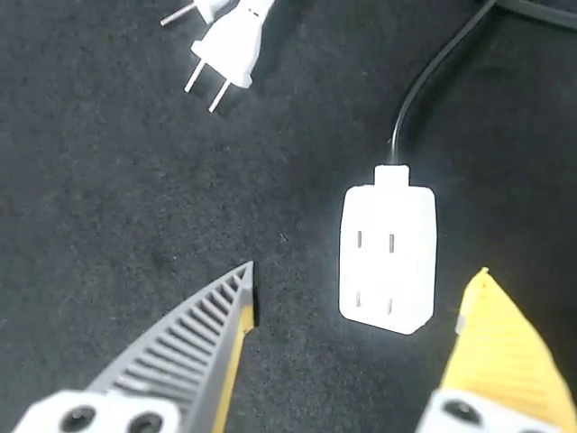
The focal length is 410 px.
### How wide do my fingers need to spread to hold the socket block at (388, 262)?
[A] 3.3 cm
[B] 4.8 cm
[A]

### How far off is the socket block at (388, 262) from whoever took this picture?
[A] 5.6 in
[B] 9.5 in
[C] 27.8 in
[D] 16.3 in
[A]

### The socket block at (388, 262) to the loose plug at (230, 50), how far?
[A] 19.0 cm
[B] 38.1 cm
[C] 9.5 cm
[C]

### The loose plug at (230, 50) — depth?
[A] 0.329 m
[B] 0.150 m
[B]

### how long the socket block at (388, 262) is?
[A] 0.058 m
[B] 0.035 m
[A]

